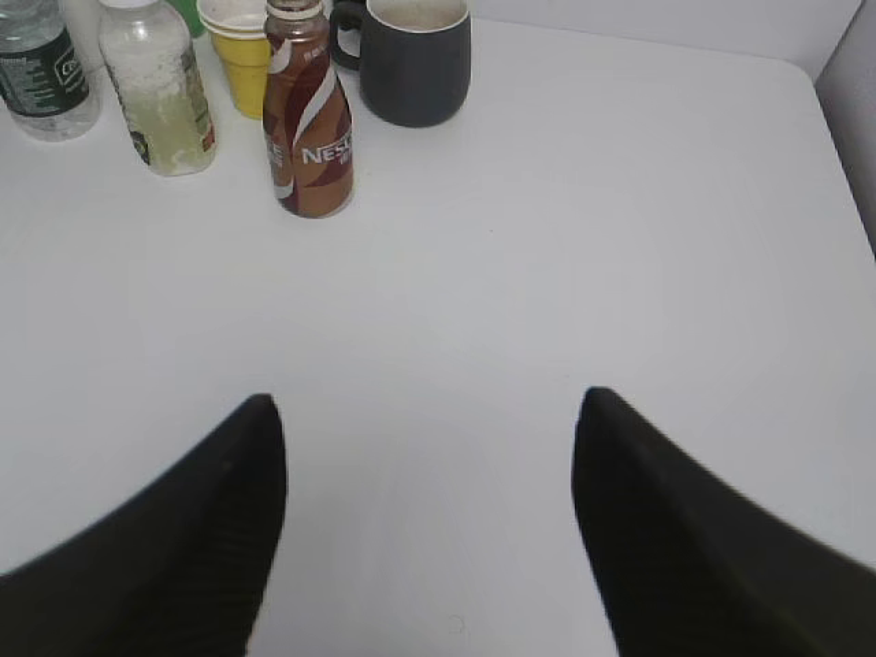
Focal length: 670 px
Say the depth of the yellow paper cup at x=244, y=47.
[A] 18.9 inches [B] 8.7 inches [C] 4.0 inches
[A]
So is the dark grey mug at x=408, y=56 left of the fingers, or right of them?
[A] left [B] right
[A]
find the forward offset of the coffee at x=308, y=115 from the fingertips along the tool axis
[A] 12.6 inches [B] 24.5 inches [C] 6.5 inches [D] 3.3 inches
[A]
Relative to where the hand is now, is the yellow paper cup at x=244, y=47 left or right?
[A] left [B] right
[A]
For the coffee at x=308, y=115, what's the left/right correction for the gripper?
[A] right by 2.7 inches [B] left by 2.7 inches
[B]
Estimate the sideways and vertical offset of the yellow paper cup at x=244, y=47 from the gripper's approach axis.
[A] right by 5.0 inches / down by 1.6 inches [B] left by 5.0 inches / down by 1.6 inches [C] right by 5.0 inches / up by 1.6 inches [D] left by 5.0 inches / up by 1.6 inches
[D]
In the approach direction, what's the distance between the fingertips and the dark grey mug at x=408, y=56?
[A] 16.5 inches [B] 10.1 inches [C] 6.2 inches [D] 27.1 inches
[A]
